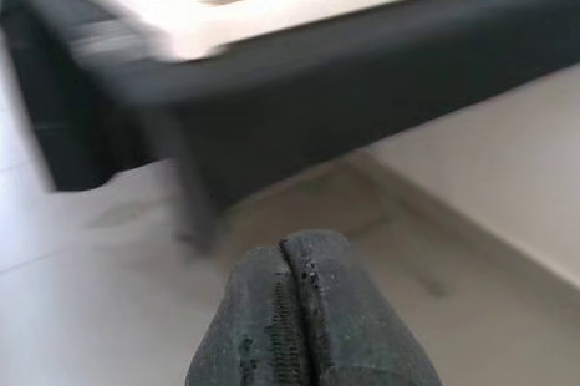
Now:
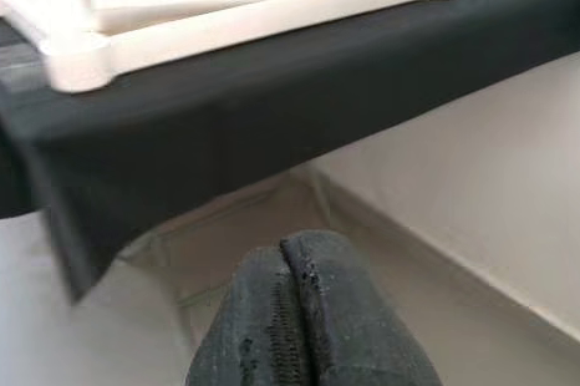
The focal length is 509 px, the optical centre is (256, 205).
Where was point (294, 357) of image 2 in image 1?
on the gripper
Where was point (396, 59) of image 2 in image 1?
[486, 37]
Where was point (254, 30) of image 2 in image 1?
[339, 9]
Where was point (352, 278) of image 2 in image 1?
on the gripper
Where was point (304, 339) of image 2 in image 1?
on the gripper
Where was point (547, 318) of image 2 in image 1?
out of view
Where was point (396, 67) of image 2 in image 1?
[485, 46]
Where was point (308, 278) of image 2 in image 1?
on the gripper
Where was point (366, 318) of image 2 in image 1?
on the gripper
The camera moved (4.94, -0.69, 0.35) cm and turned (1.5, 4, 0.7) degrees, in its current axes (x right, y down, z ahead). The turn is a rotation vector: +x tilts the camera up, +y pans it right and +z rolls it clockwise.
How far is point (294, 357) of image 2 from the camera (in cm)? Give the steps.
In image 1: it moves with the camera, so can't triangulate
Estimated depth ≈ 6.5 cm
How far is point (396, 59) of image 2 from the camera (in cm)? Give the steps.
In image 1: (486, 37)
Lens distortion: small
Without the rotation = (486, 37) rotated by (-1.5, -4, -0.7) degrees = (441, 54)
Shift in x = 441 - 396 = 45 px
Pixels from centre = 441 - 256 = 185 px
Depth = (focal length · move right - pixels from centre · move ahead) / shift = (509 · 4.94 - 185 · 0.35) / 45 = (2514.46 - 64.75) / 45 = 2449.71 / 45 = 54.4 cm
